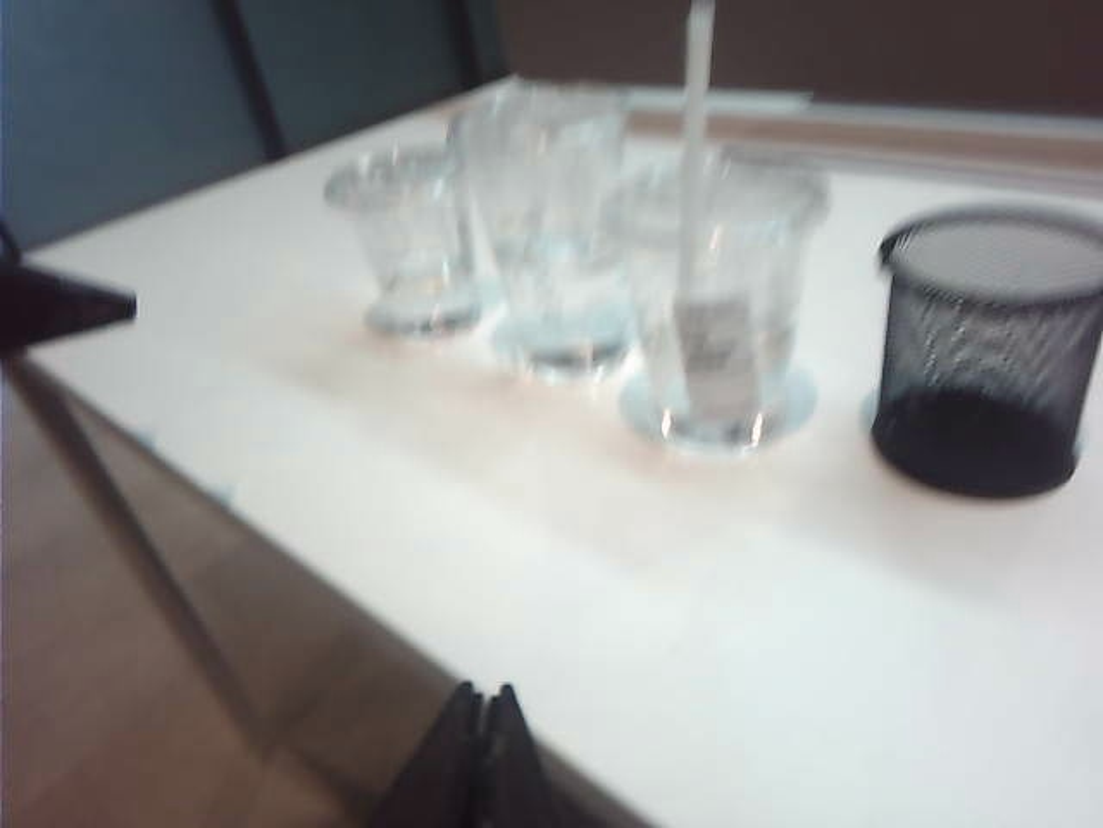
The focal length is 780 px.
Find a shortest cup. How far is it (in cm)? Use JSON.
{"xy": [400, 199], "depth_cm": 45.1}
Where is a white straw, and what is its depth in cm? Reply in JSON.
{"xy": [695, 147], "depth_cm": 30.1}
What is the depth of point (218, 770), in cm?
116.6
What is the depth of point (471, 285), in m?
0.52
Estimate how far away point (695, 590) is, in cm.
31.1
